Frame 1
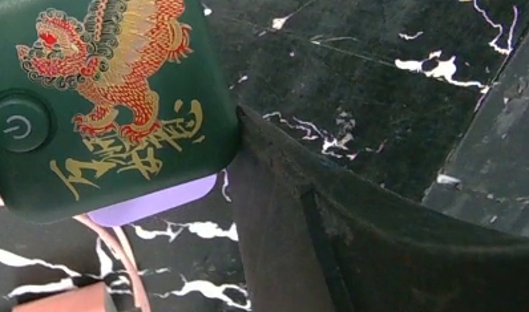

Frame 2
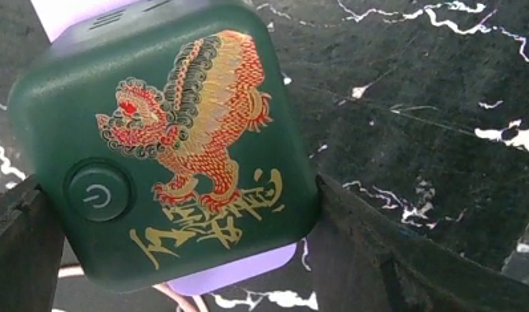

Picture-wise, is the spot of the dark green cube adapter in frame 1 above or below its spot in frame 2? above
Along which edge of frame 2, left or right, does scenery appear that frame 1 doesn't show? left
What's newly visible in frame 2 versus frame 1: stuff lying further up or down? up
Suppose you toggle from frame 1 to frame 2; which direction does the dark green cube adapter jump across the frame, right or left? right
